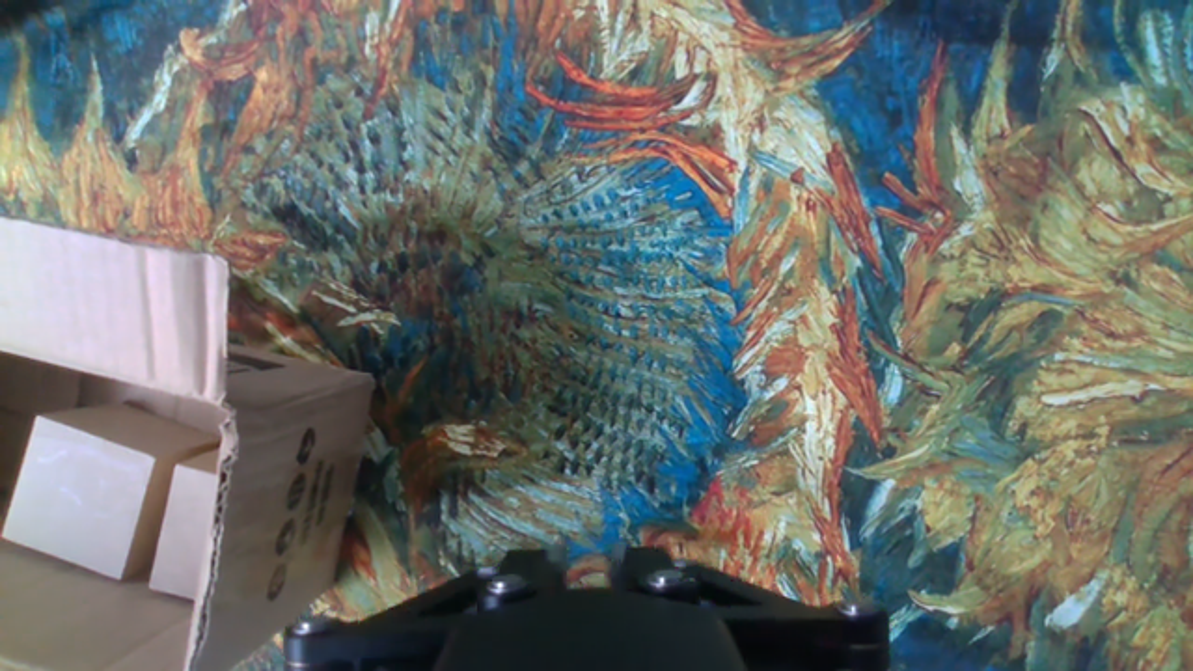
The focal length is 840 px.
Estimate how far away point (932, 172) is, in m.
0.414
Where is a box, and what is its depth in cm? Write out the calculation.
Location: (105, 450)
Edge pixels: (81, 565), (134, 408)
Span in pixels = √((134 - 81)² + (565 - 408)²) = 166 px
True span ≈ 7.6 cm
Depth = focal length × true span / span in pixels = 840 × 7.6 / 166 = 38.5 cm
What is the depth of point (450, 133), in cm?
43.2
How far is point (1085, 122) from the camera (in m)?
0.408
